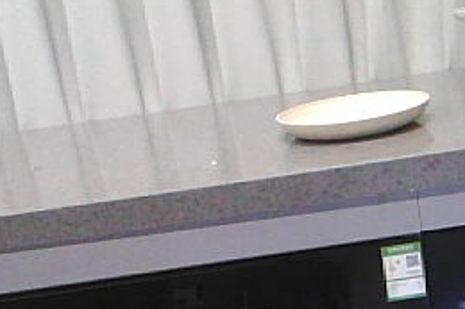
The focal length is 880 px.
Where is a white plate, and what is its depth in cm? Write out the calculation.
Position in the image: (387, 116)
Edge pixels: (284, 127), (425, 103)
Apparent size = √((425 - 284)² + (127 - 103)²) = 143 px
Actual size ≈ 17.2 cm
Depth = focal length × actual size / apparent size = 880 × 17.2 / 143 = 105.8 cm
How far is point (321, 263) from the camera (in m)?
0.976
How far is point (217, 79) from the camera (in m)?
1.562
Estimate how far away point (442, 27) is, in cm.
151.6
